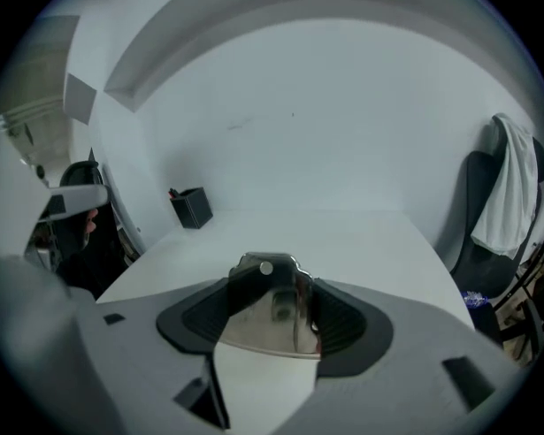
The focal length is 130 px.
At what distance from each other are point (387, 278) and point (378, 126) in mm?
361

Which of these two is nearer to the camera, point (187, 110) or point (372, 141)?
point (372, 141)

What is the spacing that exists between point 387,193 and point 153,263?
0.729 metres

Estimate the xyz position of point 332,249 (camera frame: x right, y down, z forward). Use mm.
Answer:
(132, 71, 276)

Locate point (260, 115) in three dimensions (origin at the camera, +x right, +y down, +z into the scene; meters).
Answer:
(-0.032, -0.287, 0.319)

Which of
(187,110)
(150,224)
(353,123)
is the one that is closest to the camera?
(353,123)

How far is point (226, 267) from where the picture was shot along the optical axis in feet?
0.903

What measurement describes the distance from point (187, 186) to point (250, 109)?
0.406m

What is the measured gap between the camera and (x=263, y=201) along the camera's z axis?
460 mm

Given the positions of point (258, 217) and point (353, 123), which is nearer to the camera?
point (353, 123)

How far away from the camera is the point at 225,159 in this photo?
415 mm

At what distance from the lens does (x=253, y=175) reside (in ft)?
1.380

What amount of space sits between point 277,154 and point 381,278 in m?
0.391

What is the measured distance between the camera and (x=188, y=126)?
0.378 metres

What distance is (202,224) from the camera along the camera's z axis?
0.431 m

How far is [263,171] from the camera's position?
407 mm

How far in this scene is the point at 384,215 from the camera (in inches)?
13.44

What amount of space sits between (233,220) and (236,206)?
8.0cm

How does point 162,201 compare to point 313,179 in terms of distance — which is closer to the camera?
point 313,179

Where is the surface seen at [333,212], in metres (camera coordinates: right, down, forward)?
(0.194, -0.015, 0.396)

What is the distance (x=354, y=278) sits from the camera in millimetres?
207

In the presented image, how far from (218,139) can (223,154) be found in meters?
0.052

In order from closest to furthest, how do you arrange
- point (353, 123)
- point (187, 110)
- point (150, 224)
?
point (353, 123), point (187, 110), point (150, 224)
